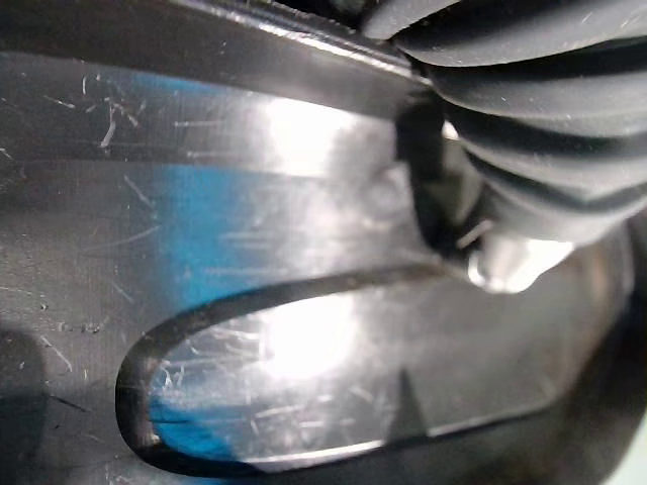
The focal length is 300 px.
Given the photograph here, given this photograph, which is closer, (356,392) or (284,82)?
(284,82)

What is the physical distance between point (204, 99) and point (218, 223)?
0.034m

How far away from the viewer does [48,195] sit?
76 mm

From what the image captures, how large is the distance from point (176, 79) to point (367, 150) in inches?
2.38

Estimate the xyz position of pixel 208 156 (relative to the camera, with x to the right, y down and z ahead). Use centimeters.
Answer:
(-3.6, -2.7, 8.8)

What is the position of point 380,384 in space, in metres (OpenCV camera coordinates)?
(0.020, 0.057, 0.131)

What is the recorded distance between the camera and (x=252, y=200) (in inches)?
3.77

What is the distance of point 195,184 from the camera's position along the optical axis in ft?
0.291

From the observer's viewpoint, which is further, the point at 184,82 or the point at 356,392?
the point at 356,392

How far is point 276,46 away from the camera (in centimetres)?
7.7

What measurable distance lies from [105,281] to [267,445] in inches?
3.01

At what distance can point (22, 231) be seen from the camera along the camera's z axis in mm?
75

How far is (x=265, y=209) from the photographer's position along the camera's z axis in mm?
98

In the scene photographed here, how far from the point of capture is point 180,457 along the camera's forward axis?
0.315 feet

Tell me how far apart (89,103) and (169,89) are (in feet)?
0.062

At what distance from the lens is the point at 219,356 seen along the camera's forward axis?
0.321 feet

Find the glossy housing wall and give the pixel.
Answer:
[252, 333]
